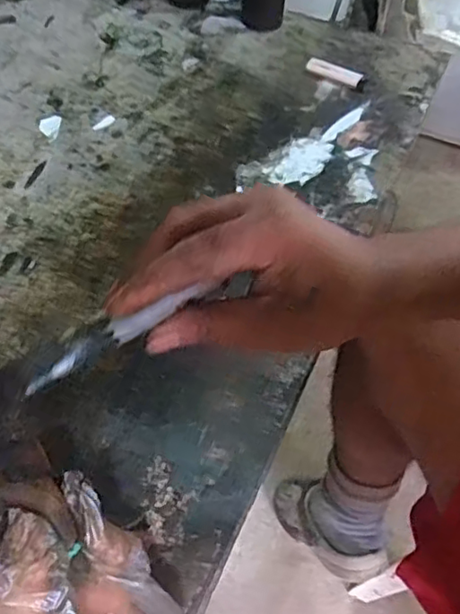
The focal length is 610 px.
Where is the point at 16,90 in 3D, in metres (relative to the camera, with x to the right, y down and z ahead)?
(-0.249, -0.248, 0.714)

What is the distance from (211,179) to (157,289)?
1.295ft

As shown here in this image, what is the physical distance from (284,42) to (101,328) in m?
0.633

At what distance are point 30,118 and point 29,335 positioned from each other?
11.71 inches

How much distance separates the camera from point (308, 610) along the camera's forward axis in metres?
0.881

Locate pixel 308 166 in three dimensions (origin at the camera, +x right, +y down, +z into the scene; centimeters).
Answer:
(8.2, -14.7, 66.2)

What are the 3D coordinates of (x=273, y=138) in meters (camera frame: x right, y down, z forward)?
(0.047, -0.182, 0.684)

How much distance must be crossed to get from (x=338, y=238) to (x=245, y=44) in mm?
569

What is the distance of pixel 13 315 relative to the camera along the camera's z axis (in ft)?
1.728

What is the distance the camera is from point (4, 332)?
516 millimetres

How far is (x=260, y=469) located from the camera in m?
0.447

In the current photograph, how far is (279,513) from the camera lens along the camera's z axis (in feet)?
3.073

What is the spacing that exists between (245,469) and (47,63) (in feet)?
1.837

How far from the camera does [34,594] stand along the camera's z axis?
25.3 centimetres

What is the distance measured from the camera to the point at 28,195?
619 mm

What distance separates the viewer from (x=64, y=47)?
763 millimetres

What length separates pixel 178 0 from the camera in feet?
2.770

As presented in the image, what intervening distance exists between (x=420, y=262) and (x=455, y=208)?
1.028 metres
